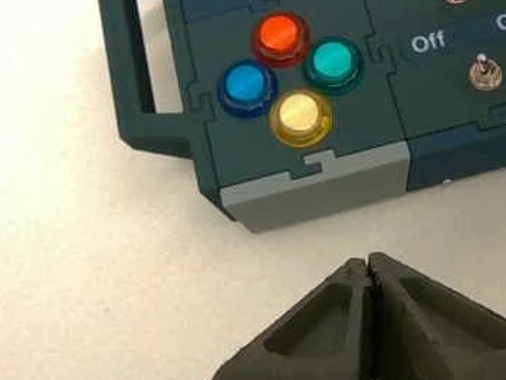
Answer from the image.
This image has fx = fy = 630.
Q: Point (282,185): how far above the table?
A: Measured up from the table, point (282,185) is at 7.9 cm.
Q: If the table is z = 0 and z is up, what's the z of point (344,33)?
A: Relative to the table, the height of point (344,33) is 8.0 cm.
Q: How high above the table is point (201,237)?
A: Point (201,237) is 0.0 cm above the table.
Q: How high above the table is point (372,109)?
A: Relative to the table, the height of point (372,109) is 8.0 cm.
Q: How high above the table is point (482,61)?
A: Relative to the table, the height of point (482,61) is 8.6 cm.
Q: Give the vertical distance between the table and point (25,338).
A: Relative to the table, the height of point (25,338) is 0.0 cm.
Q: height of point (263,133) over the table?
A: Measured up from the table, point (263,133) is at 8.0 cm.
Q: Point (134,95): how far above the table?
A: Point (134,95) is 7.6 cm above the table.
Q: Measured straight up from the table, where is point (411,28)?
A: Measured up from the table, point (411,28) is at 8.0 cm.
